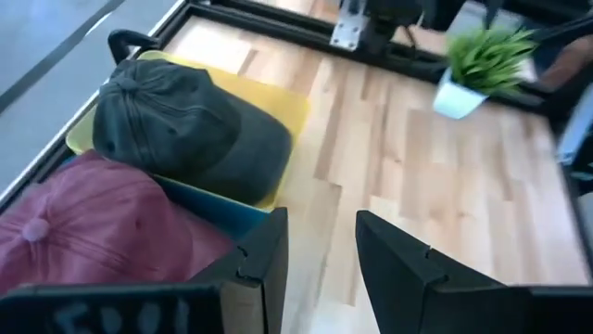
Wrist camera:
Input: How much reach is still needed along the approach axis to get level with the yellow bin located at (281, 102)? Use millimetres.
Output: 404
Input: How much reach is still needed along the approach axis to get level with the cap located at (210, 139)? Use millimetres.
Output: 210
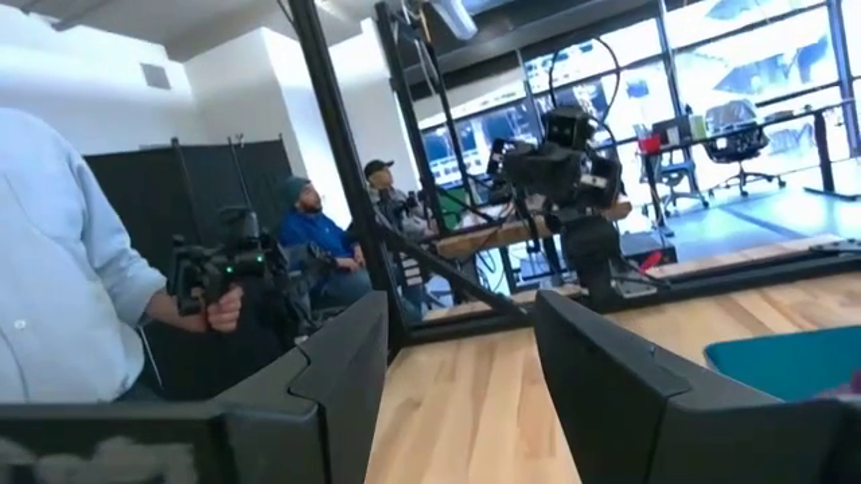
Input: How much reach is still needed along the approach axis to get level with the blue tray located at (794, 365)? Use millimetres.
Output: 232
